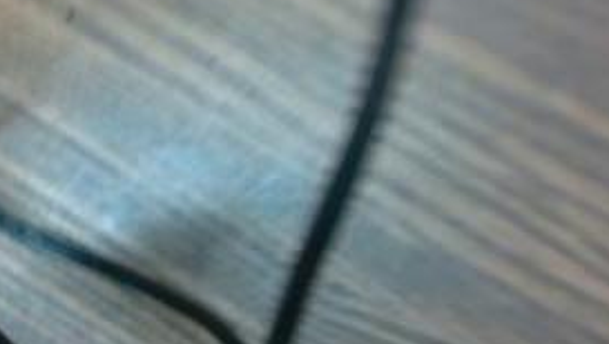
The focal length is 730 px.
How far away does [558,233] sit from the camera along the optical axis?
0.672ft

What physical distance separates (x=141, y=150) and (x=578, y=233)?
4.53 inches

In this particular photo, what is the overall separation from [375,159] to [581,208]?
0.178ft

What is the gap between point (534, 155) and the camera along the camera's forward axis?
0.21 metres

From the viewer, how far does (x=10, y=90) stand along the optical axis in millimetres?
181

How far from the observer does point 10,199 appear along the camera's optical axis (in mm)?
178

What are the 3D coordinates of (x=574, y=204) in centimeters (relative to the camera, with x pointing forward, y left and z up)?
(20.6, -6.8, -0.8)

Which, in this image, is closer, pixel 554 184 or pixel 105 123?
pixel 105 123

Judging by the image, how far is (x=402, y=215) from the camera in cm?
19.8

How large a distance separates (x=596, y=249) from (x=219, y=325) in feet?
0.33

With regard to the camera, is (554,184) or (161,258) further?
(554,184)

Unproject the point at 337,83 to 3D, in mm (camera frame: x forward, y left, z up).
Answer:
(198, -8, 23)

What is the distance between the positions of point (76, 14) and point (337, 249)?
0.09m

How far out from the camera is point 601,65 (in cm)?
21.2

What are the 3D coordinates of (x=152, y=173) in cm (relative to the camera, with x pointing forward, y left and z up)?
(18.6, 4.0, 0.0)

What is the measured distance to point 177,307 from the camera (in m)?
0.18

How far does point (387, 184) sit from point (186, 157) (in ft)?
0.17

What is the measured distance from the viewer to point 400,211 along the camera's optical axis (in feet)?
0.65

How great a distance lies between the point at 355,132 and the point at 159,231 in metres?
0.06

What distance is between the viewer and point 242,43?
0.19 metres
